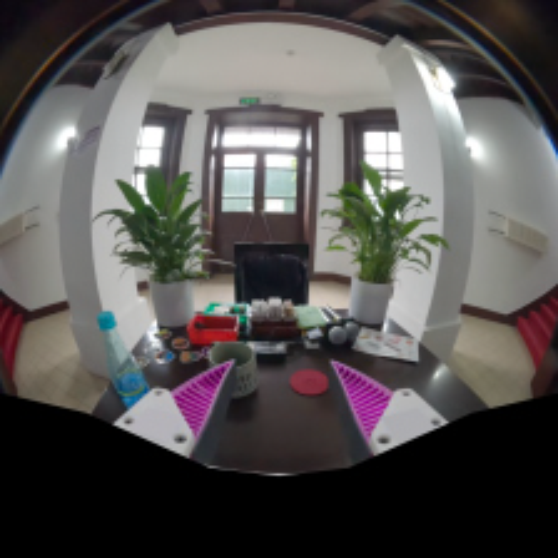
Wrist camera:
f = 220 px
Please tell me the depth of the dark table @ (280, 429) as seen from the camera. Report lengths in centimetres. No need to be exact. 32cm
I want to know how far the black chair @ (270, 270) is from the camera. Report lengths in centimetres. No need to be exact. 114cm
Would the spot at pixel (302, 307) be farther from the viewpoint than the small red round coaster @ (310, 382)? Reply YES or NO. YES
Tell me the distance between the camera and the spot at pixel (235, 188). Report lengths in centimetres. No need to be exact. 357cm
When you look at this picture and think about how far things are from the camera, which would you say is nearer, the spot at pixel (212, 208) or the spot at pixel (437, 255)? The spot at pixel (437, 255)
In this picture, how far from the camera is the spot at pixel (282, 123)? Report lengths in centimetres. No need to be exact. 323cm
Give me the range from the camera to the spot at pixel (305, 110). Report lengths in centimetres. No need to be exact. 282cm
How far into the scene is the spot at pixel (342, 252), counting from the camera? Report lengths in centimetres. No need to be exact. 363cm
